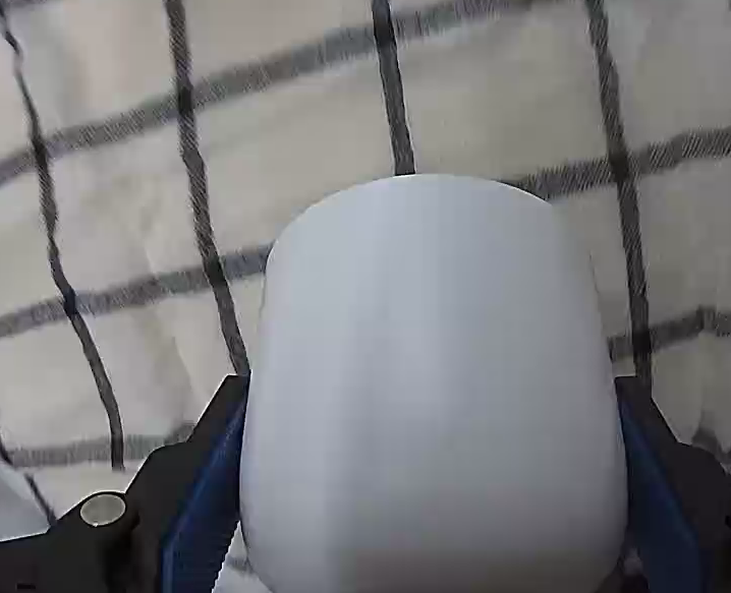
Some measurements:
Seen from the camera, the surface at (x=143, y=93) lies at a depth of 16.7 cm.
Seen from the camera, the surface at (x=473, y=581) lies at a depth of 8.3 cm.
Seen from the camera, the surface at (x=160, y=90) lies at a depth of 16.6 cm.
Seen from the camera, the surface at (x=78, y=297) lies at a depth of 18.9 cm.
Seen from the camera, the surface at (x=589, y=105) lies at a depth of 15.2 cm.
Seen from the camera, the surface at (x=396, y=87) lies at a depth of 15.8 cm.
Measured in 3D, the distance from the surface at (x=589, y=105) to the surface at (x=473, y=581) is 12.3 cm.
